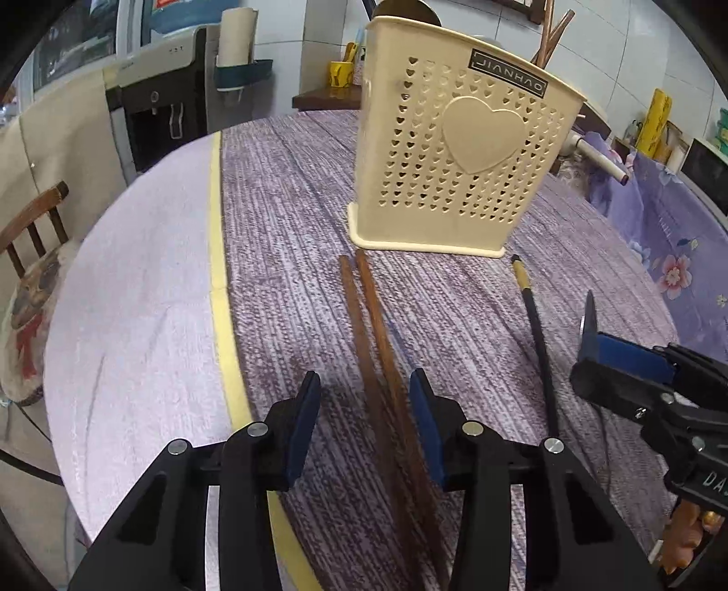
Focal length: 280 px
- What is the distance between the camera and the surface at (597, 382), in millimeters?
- 82 mm
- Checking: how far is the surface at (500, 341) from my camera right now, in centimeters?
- 15.9 cm
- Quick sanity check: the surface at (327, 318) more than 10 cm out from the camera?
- Yes
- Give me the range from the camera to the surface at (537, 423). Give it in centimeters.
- 12.6 cm
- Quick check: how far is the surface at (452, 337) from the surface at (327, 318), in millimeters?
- 73 mm
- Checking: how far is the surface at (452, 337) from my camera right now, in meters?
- 0.155 m
